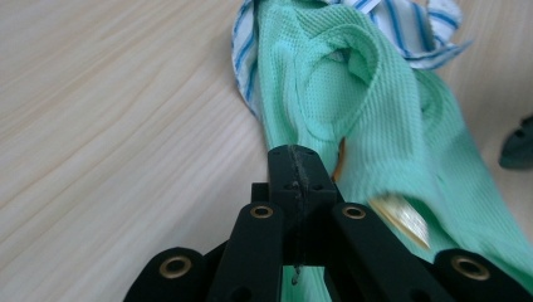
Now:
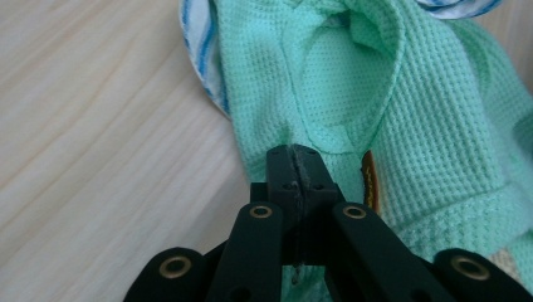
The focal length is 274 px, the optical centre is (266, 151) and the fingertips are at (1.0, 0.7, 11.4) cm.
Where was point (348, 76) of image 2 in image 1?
[340, 96]
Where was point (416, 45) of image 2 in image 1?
[386, 72]
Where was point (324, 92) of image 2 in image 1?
[321, 103]
